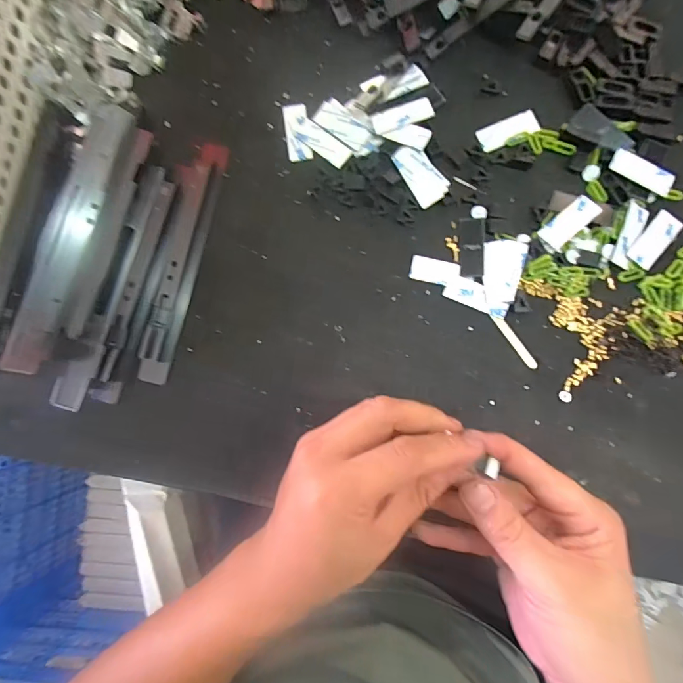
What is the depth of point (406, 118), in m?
0.313
